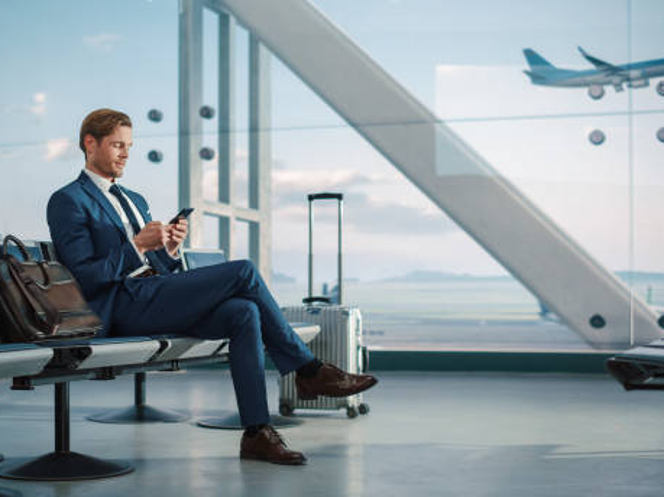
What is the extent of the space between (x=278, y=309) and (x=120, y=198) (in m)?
0.74

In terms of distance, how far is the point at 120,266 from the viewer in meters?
3.35

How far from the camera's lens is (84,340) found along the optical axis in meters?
3.01

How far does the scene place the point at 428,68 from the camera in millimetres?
6850

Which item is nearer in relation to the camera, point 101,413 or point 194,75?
point 101,413

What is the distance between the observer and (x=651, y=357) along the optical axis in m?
2.61

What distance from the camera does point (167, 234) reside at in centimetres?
337

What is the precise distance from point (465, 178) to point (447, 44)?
97 cm

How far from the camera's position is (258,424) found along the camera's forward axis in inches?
131

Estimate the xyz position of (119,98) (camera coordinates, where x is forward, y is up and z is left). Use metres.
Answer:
(7.13, 1.13, 1.61)

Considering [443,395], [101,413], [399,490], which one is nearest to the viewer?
[399,490]

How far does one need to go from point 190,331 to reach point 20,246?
71cm

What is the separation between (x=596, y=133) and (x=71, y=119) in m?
3.83

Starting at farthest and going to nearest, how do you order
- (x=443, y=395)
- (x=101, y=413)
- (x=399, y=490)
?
(x=443, y=395) → (x=101, y=413) → (x=399, y=490)

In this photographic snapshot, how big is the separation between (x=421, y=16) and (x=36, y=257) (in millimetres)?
4092

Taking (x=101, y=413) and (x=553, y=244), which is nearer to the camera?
(x=101, y=413)

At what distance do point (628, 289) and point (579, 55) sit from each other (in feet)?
5.43

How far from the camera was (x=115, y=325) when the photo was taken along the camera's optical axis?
3.37m

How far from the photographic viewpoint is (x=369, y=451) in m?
3.70

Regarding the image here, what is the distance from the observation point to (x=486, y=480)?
10.3 ft

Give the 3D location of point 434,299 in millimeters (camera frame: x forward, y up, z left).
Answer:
(6624, -356, -710)

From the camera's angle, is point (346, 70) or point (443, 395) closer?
point (443, 395)

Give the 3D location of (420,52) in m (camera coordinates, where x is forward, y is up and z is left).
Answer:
(6.87, 1.41, -0.63)
